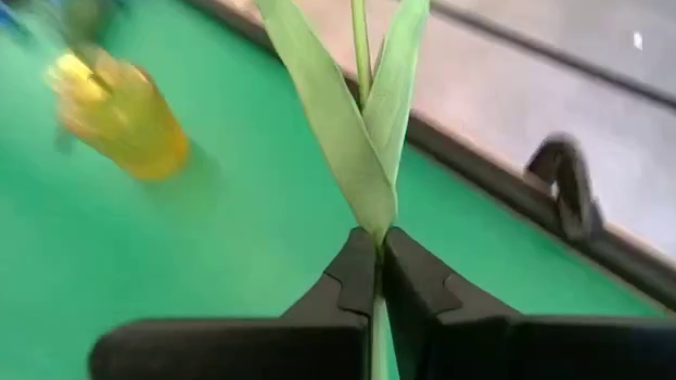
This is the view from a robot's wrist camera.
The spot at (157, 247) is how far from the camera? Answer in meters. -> Approx. 0.283 meters.
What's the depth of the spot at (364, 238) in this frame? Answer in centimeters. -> Approx. 9.5 centimeters.
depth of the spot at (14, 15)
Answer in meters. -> Approx. 0.449 meters.
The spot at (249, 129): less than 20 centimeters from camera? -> No.
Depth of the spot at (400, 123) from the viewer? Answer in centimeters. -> Approx. 11.5 centimeters.
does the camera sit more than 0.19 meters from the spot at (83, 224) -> Yes.
